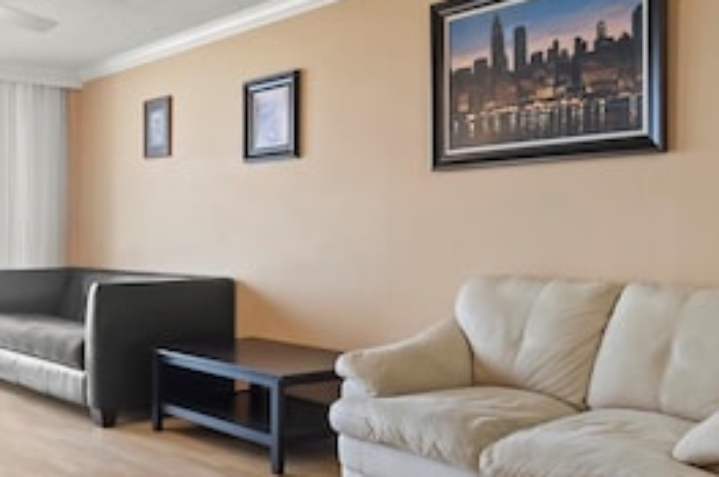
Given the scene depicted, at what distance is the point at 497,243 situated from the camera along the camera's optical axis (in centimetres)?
405

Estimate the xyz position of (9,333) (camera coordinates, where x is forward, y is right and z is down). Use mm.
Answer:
(5479, -2299, 626)

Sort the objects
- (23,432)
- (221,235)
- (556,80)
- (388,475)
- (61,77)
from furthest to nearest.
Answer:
1. (61,77)
2. (221,235)
3. (23,432)
4. (556,80)
5. (388,475)

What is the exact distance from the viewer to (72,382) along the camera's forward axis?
4891 mm

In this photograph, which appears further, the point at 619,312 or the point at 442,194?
the point at 442,194

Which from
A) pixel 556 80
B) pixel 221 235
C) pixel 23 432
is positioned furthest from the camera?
pixel 221 235

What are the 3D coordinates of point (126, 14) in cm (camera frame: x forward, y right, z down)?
(521, -144, -138)

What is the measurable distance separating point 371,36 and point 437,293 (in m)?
1.38

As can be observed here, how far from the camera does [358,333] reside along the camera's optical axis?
4.70 m

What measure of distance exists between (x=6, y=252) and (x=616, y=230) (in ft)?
15.5

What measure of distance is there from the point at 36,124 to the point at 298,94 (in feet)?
9.06

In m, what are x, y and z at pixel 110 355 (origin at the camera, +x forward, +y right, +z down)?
(4.75, -1.40, 0.65)

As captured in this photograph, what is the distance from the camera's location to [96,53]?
631 centimetres

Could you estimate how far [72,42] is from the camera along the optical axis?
5.89 meters

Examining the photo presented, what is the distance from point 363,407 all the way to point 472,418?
1.58 ft

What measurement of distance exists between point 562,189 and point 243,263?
2.26 metres

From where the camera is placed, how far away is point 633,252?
3613mm

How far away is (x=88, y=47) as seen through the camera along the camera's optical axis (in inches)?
240

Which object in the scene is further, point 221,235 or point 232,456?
point 221,235

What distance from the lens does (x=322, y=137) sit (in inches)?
192

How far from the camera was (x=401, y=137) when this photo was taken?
4441mm

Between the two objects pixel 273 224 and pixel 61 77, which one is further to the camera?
pixel 61 77

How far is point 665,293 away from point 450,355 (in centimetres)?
86
